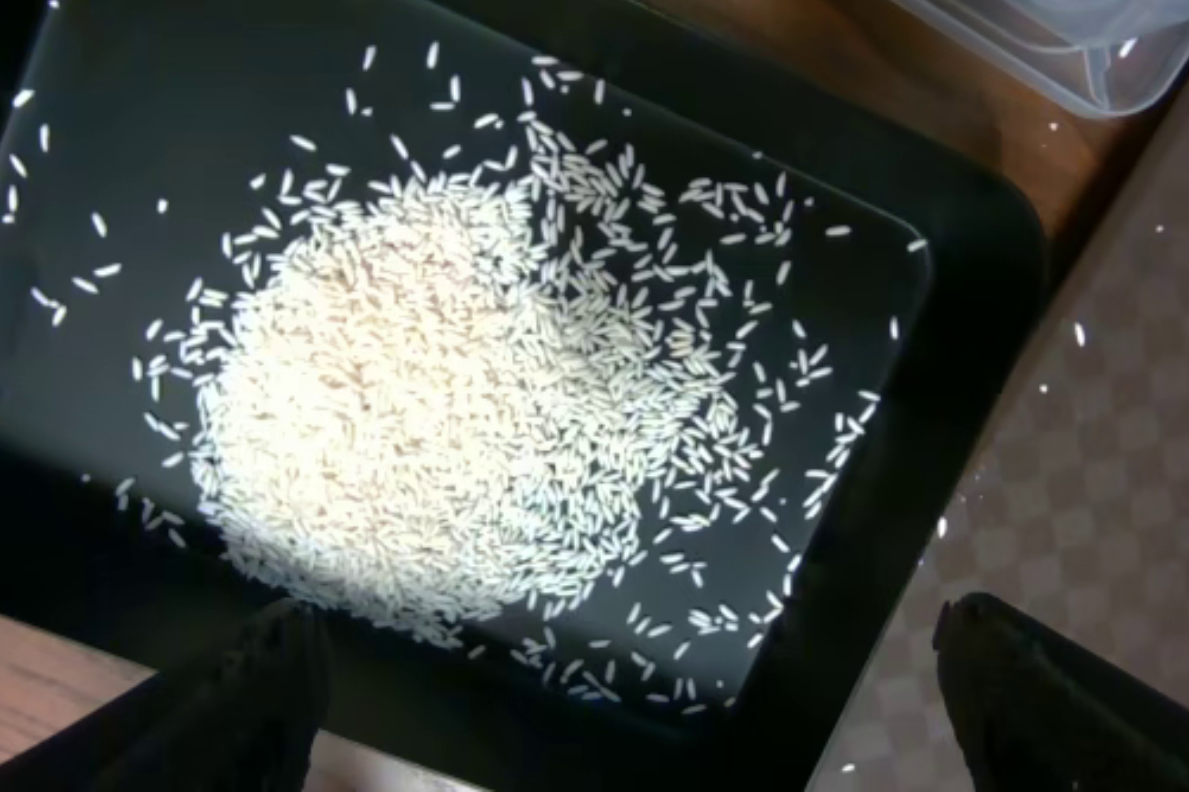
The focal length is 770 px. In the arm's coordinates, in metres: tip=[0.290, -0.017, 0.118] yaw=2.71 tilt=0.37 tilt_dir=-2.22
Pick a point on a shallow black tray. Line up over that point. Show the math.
Shallow black tray: pixel (17, 544)
Where the gripper would land: (588, 445)
Gap right in the picture ≈ -0.149 m
Gap up in the picture ≈ -0.023 m
Picture right, in the arm's axes = (cos(yaw), sin(yaw)) = (cos(2.71), sin(2.71)) = (-0.908, 0.418)
Picture up, in the arm's axes = (-sin(yaw), cos(yaw)) = (-0.418, -0.908)
Move = gap right × picture right + gap up × picture up = -0.149 × (-0.908, 0.418) + (-0.023) × (-0.418, -0.908) = (0.145, -0.041) m
Target = tip + move = (0.290, -0.017) + (0.145, -0.041) = (0.435, -0.058) m
Length of the move = √(0.145² + (-0.041)²) = 0.151 m
Already lined up (within 0.02 m)? 0.151 ≥ 0.02, so no
